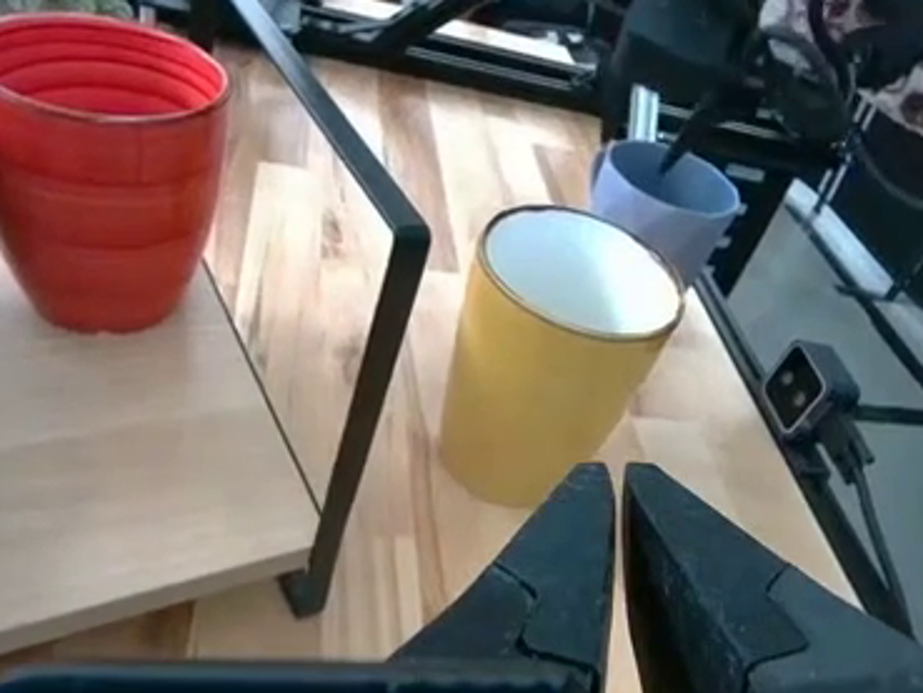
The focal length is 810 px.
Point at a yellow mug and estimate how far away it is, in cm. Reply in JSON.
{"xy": [576, 293], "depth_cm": 34.9}
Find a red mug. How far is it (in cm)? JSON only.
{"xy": [98, 93], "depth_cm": 32.1}
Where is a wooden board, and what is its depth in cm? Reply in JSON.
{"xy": [481, 153], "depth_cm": 67.3}
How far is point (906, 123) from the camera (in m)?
2.546
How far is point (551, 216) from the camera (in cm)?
37.4
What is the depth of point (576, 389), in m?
0.333
